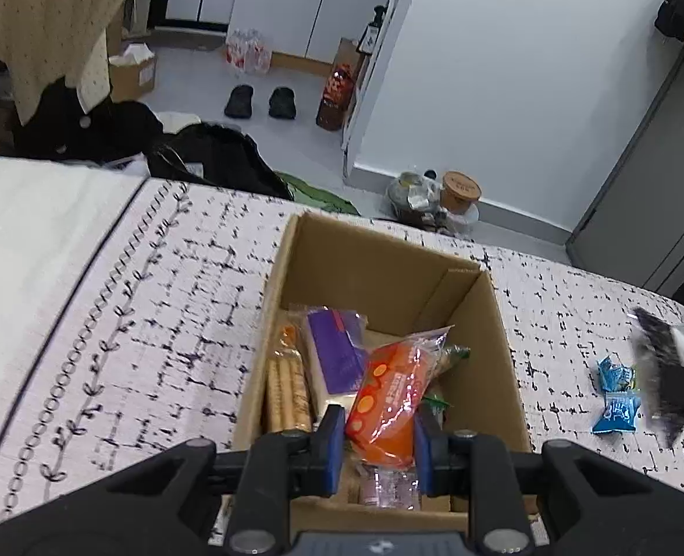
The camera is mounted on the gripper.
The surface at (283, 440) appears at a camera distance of 10 centimetres.
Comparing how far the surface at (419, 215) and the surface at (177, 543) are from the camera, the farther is the surface at (419, 215).
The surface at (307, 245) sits 32 centimetres from the camera.
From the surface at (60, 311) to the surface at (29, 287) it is 5 centimetres.
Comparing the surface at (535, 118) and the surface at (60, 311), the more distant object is the surface at (535, 118).
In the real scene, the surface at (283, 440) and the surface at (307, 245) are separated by 23 centimetres, point to point.
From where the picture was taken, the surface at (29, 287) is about 31 centimetres away.
